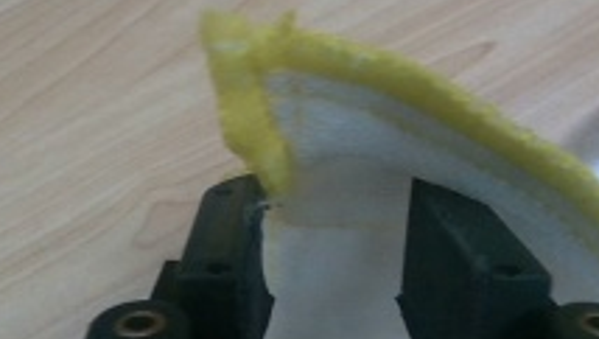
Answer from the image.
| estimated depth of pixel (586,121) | 16 centimetres |
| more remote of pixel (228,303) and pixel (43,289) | Pixel (43,289) |
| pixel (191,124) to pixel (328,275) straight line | 7 centimetres |
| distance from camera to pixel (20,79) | 19 centimetres |
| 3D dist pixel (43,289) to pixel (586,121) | 15 centimetres |
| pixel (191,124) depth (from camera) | 17 centimetres |
